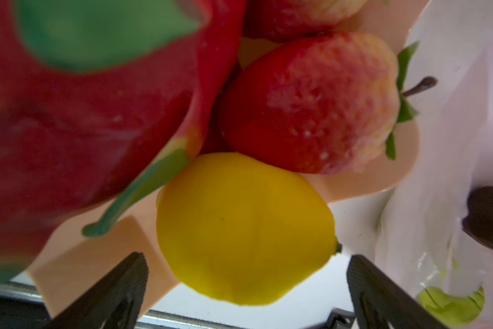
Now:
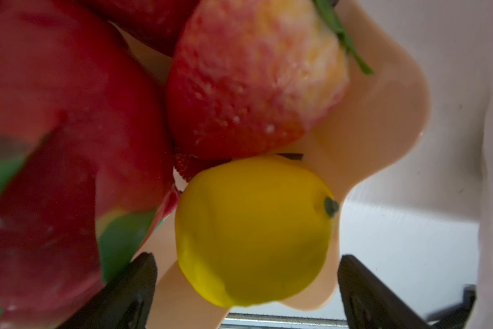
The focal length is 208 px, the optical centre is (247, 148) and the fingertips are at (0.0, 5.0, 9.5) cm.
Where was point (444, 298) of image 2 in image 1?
[313, 318]
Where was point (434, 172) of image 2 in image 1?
[353, 215]
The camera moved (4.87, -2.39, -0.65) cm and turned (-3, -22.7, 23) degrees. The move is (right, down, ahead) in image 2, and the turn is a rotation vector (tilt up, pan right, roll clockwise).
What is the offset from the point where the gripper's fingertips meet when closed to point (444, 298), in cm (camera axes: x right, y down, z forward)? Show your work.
In image 1: (313, 318)
Lens distortion: small, but non-square pixels can throw off triangulation
Depth ≈ 20.8 cm
Right of the camera ≈ 19.9 cm
Down from the camera ≈ 14.2 cm
Offset = (right, down, depth) - fingertips = (19.9, 14.2, 20.8) - (0.0, 5.0, 9.5) = (19.9, 9.2, 11.3) cm
If I closed now, would that point be between the fingertips? no
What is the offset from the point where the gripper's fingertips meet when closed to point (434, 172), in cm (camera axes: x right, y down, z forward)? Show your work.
In image 1: (353, 215)
Lens distortion: small
With the camera's turn undone = (353, 215) rotated by (3, 22.7, -23) degrees = (514, 142)
Disparity in x = 514 - 434 = 80 px
Pixels from centre = 514 - 247 = 267 px
Depth = (focal length * move right - pixels from centre * move ahead) / disparity = (208 * 4.87 - 267 * (-0.65)) / 80 = (1012.96 - (-173.55)) / 80 = 1186.51 / 80 = 14.8 cm
Right of the camera = (x - centre x) * depth / focal length = (434 - 247) * 14.8 / 208 = 13.3 cm
Down from the camera = (y - centre y) * depth / focal length = (172 - 148) * 14.8 / 208 = 1.7 cm
Offset = (right, down, depth) - fingertips = (13.3, 1.7, 14.8) - (0.0, 5.0, 9.5) = (13.3, -3.3, 5.3) cm
If I closed now, would that point be between the fingertips? no
